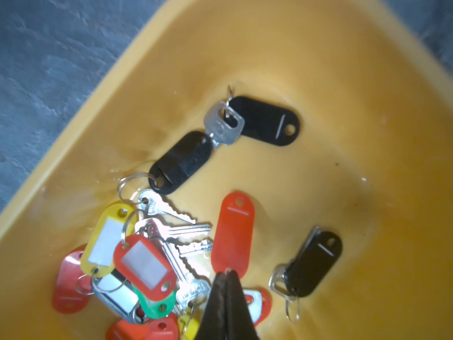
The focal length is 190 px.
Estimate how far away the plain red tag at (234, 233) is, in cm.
11.3
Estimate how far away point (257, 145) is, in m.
0.13
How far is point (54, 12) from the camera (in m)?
0.12
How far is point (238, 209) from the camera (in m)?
0.12
